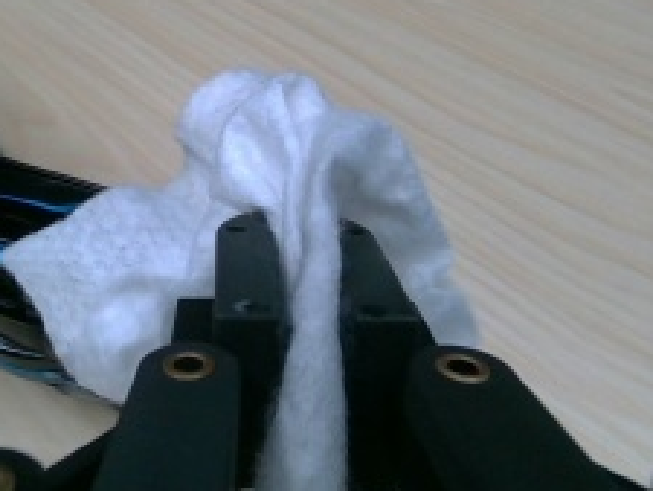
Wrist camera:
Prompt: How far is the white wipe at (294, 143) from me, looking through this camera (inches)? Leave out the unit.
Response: 3.9

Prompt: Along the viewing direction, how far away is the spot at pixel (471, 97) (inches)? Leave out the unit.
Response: 10.3

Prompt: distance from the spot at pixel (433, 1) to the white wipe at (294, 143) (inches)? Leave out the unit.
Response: 8.9

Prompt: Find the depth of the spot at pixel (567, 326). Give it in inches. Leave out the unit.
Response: 8.0

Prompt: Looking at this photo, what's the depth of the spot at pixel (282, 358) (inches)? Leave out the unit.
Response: 3.1

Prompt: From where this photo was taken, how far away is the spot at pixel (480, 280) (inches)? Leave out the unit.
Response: 8.3

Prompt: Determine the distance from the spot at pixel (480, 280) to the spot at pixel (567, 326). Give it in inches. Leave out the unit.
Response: 1.1

